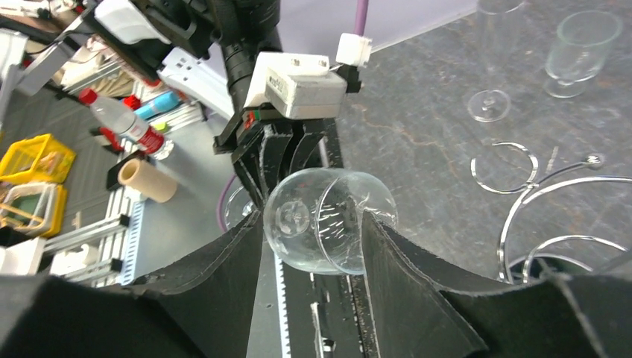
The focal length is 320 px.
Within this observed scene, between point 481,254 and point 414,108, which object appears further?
point 414,108

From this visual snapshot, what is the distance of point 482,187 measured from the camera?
504 millimetres

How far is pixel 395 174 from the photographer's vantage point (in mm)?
569

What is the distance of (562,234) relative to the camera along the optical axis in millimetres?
437

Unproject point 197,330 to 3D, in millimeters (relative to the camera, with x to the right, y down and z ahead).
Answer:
(-24, 31, 66)

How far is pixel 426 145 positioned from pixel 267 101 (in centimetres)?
41.1

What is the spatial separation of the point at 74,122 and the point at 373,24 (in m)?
2.997

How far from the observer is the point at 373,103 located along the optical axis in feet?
2.157

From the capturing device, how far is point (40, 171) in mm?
2298

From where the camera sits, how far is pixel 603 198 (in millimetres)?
438

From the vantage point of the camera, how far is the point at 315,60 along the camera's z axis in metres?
0.205

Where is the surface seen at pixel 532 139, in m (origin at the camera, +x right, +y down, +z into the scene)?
(0.347, -0.064, 0.507)

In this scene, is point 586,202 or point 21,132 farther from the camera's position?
point 21,132

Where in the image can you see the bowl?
[328,227]

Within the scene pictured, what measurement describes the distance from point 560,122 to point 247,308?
582 millimetres

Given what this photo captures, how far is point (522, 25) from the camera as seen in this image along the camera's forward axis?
0.607 m

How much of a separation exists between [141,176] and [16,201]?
7.674ft

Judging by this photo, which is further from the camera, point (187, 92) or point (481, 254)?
point (187, 92)
